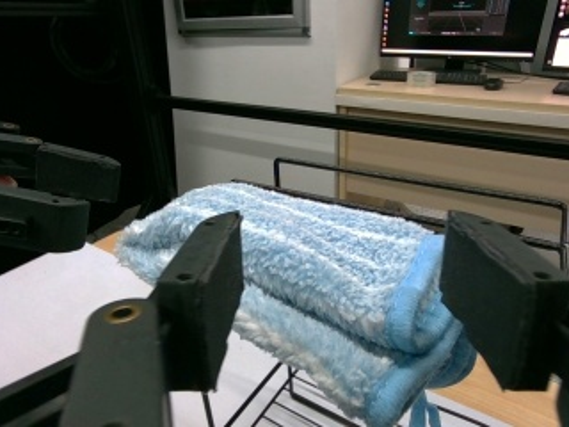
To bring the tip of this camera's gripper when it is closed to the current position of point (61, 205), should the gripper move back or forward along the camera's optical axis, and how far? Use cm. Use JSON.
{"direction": "forward", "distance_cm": 5.4}

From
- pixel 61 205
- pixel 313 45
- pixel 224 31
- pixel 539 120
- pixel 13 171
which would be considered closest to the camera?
pixel 61 205

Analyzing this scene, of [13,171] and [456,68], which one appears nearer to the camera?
[13,171]

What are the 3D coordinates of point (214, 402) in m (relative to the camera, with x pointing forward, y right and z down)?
(0.407, -0.073, 0.199)

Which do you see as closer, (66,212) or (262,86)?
(66,212)

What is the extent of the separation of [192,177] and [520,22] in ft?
5.241

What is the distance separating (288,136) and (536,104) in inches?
35.47

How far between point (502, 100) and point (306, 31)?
2.293 ft

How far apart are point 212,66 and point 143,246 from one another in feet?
5.320

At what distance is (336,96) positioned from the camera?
4.582ft

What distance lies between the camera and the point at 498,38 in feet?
4.606

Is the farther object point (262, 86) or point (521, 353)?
point (262, 86)

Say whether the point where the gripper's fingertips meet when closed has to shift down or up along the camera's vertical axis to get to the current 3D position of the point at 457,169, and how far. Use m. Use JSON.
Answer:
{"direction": "up", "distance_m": 0.161}

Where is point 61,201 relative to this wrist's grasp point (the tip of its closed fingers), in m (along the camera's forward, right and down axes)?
(0.058, -0.111, -0.013)

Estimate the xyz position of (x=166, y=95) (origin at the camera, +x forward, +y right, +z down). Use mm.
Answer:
(1602, -479, -482)

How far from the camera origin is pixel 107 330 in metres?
0.064

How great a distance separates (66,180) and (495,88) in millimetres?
1410

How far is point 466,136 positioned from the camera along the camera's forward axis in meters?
0.935

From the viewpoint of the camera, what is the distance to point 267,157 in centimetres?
173.7

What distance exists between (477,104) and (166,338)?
1.295 meters

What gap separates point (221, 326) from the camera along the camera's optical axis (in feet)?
0.272

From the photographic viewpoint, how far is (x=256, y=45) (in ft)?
4.901

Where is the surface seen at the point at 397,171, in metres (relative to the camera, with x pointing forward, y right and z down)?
(1.443, 0.430, -0.159)

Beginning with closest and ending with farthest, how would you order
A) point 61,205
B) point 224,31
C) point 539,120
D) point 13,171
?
point 61,205 → point 13,171 → point 539,120 → point 224,31

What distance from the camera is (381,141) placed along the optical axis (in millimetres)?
1436

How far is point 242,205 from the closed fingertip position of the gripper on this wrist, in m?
0.077

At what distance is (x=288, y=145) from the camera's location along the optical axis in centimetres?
164.4
